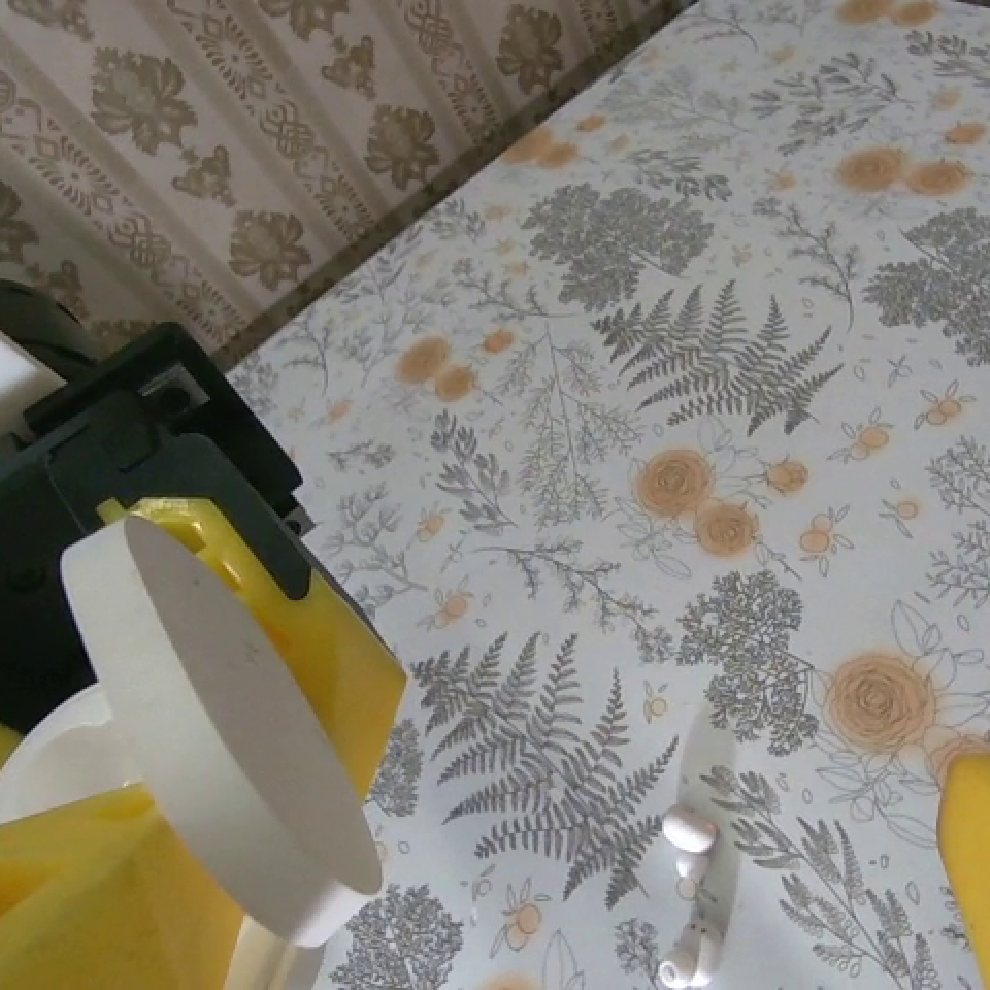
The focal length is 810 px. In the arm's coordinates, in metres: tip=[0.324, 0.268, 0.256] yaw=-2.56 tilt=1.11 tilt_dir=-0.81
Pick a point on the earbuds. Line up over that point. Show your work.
Earbuds: pixel (685, 832)
Where the gripper would land: (831, 985)
Offset right in the image ≈ -0.044 m
Offset up in the image ≈ 0.052 m
Image right, in the arm's axes = (cos(yaw), sin(yaw)) = (cos(-2.56), sin(-2.56)) = (-0.836, -0.549)
Image up, in the arm's axes = (-sin(yaw), cos(yaw)) = (0.549, -0.836)
Move = offset right · image right + offset up · image up = -0.044 · (-0.836, -0.549) + 0.052 · (0.549, -0.836) = (0.065, -0.019) m
New position = tip + move = (0.324, 0.268) + (0.065, -0.019) = (0.389, 0.249) m
Length of the move = √(0.065² + (-0.019)²) = 0.068 m
Lined up before moving (within 0.02 m)? 0.068 ≥ 0.02, so no
